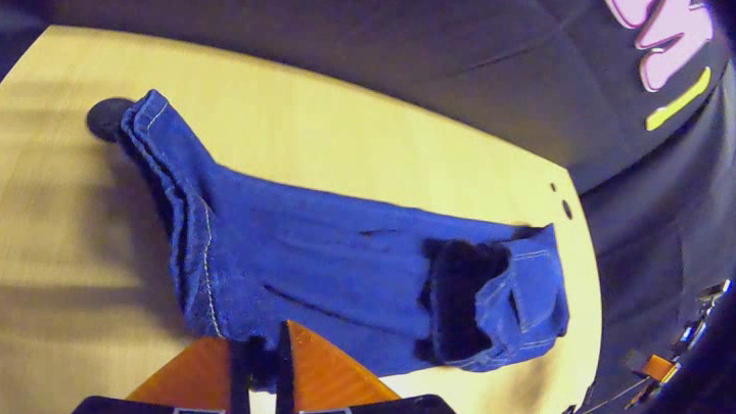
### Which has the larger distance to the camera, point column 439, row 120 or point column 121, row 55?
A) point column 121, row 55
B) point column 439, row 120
B

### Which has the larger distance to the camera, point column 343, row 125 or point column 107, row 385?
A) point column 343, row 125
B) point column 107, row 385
A

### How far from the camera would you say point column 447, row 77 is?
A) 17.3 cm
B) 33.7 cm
B

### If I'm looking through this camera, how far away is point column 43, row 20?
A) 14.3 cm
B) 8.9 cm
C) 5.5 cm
A

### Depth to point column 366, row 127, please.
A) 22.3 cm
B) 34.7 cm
B

